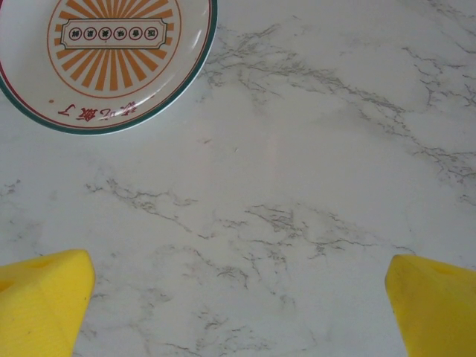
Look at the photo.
Measured against the claw, the round plate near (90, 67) lies left.
Along where the gripper points, the separation between its tips and the round plate is 201 mm.
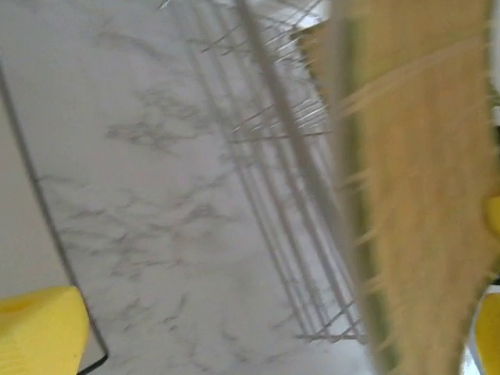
Measured against the claw, the mustard-yellow woven square plate near (409, 31) lies right.
Along where the gripper points, the separation between its tips and the mustard-yellow woven square plate near (409, 31) is 69 mm.
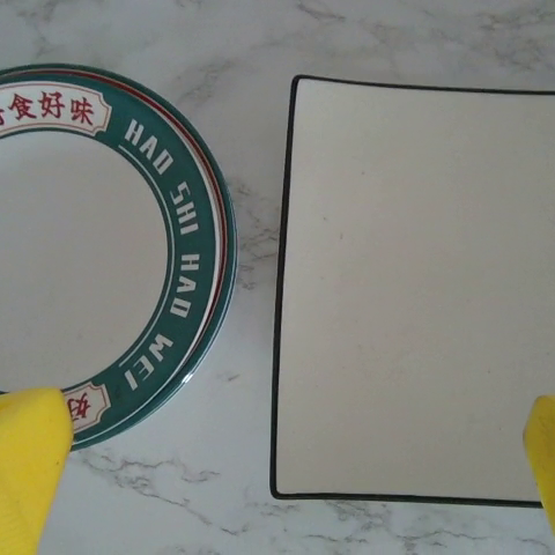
Measured against the claw, the round white teal-rimmed plate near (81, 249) lies left.
Along where the gripper points, the separation between its tips and the round white teal-rimmed plate is 136 mm.
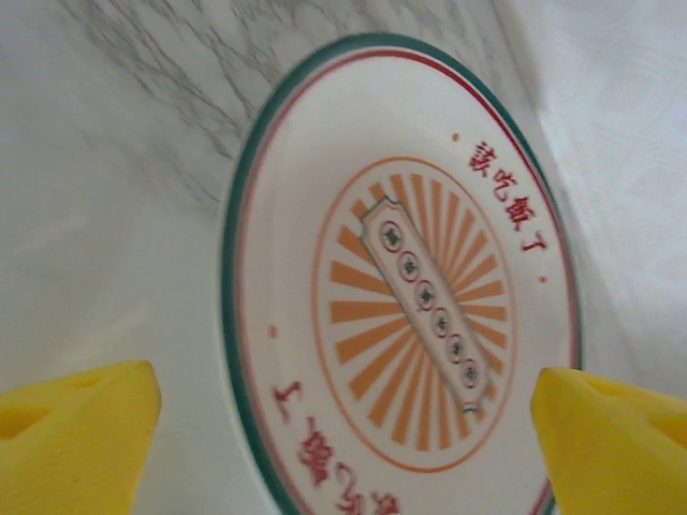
Measured against the claw, the round plate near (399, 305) lies right.
Along where the gripper points, the separation between its tips and the round plate is 65 mm.
